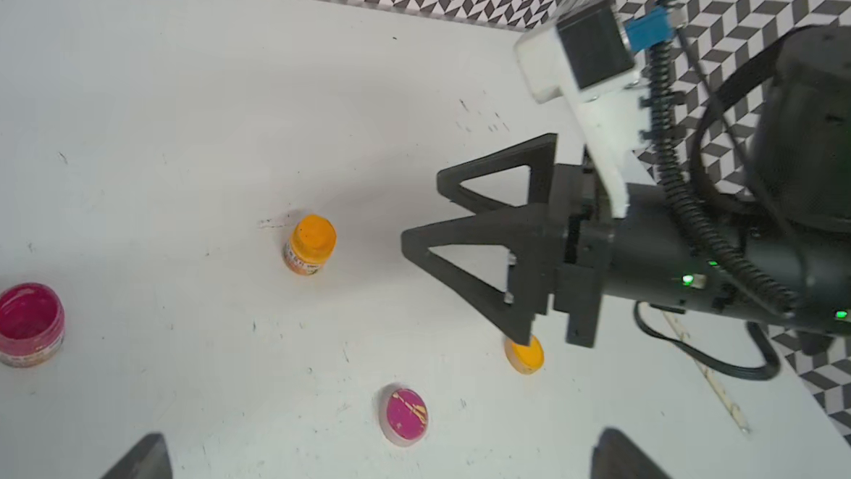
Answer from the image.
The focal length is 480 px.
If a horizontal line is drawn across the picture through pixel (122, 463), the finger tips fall above it.
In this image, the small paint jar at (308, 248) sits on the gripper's left.
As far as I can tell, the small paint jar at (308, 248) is 0.36 m from the camera.
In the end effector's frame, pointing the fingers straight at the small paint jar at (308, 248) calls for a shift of 0.03 m left and 0.12 m down.
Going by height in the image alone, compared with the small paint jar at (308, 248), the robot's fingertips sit lower.
